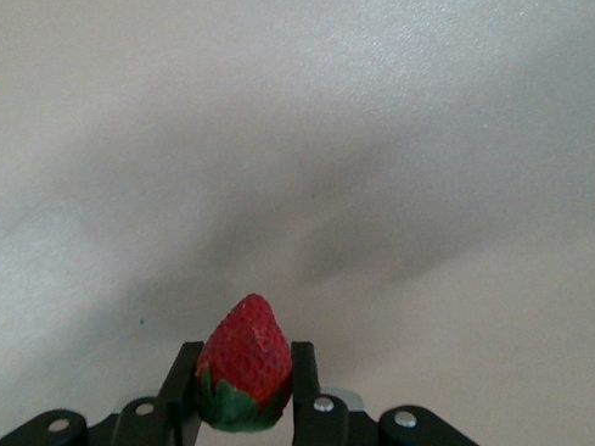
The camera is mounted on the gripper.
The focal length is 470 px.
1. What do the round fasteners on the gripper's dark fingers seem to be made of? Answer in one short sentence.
They seem to be made of metal.
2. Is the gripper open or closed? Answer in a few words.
Closed around an object
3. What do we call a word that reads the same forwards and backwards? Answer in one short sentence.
It is called a palindrome.
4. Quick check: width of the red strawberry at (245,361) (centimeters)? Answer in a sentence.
The real-world width of the red strawberry at (245,361) is close to 2.9 cm.
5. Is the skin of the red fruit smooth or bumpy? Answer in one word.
Bumpy
